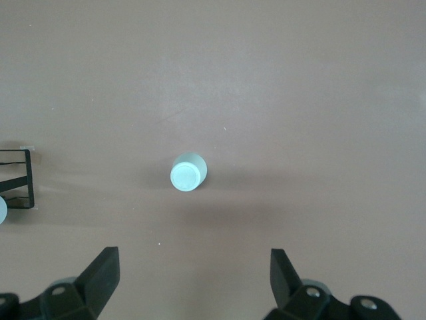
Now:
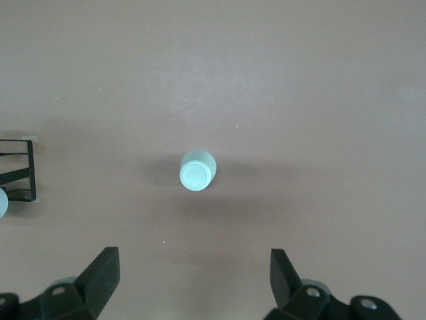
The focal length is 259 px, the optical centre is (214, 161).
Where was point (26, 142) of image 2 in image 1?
[24, 151]
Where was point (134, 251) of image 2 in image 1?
[130, 254]
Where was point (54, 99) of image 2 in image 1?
[50, 110]
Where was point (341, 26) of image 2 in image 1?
[319, 30]
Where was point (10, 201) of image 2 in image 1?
[9, 209]
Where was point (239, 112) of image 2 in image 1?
[227, 115]
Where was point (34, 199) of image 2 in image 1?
[33, 206]
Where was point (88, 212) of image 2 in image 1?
[84, 217]
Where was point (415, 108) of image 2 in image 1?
[394, 105]
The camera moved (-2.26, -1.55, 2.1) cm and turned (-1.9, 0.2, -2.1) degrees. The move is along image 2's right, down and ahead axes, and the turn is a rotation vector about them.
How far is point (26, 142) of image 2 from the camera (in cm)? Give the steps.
Match in image 1: (24, 151)
Lens distortion: small
Without the rotation = (24, 151) rotated by (1.9, -0.2, 2.1) degrees = (23, 135)
Disparity in y = 135 - 142 = -7 px, too small to triangulate
Estimated depth ~ 53.4 cm
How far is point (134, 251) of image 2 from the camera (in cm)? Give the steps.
Match in image 1: (130, 254)
Lens distortion: small
Without the rotation = (130, 254) rotated by (1.9, -0.2, 2.1) degrees = (127, 241)
Disparity in y = 241 - 251 = -10 px
Pixels from centre = 241 - 161 = 80 px
Depth = (focal length * move down - pixels from centre * move ahead) / disparity = (259 * (-1.55) - 80 * 2.1) / (-10) = (-401.45 - 168) / (-10) = -569.45 / (-10) = 56.9 cm
